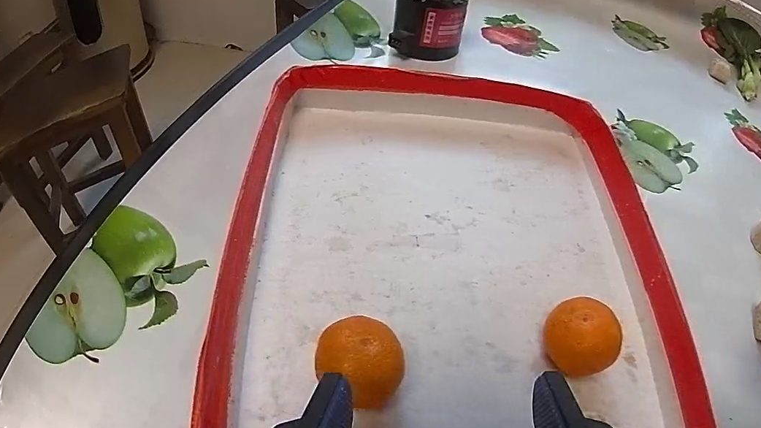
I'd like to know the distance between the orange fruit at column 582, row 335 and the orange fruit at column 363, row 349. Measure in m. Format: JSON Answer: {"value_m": 0.09}
